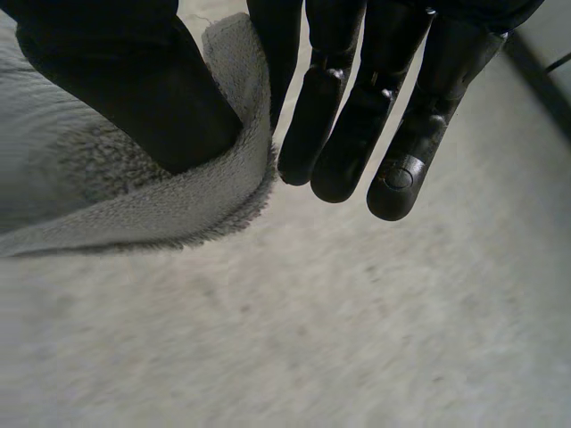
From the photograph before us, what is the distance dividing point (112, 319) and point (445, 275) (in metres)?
0.67

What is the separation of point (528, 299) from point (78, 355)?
0.98 meters

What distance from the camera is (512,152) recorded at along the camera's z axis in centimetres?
103.6

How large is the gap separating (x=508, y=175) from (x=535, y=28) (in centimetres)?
58.4

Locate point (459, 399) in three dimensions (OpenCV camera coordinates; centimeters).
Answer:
(35.1, 37.4, 69.2)

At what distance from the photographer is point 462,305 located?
0.77 meters

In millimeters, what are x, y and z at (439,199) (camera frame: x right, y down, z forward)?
(378, -28, 844)

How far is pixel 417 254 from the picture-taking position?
2.495 ft

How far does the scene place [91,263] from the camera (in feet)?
1.64

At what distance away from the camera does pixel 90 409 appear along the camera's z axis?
1.474ft

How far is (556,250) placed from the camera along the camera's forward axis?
0.98m

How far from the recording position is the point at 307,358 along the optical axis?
588 mm

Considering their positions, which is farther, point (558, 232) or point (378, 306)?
point (558, 232)

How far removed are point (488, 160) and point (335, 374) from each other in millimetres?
742

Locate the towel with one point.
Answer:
[117, 197]

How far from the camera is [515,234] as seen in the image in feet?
3.05

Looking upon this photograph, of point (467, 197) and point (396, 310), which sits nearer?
point (396, 310)

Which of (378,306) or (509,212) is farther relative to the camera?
(509,212)
